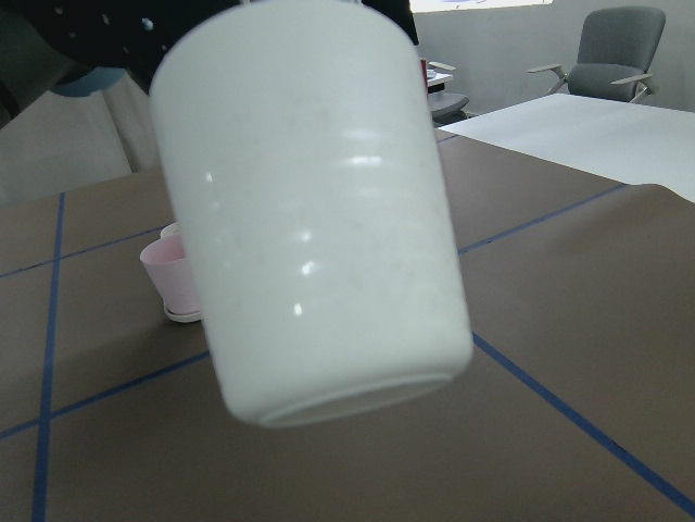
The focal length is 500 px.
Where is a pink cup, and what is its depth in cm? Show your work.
Position in the image: (163, 258)
Endpoints: (158, 241), (181, 314)
Span in pixels = sqrt((181 - 158)**2 + (314 - 241)**2) = 77 px
True span ~ 9.3 cm
Distance from the camera = focal length * true span / span in pixels = 500 * 9.3 / 77 = 60.4 cm
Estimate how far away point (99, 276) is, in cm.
73.8
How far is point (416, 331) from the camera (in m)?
0.109
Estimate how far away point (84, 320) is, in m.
0.636
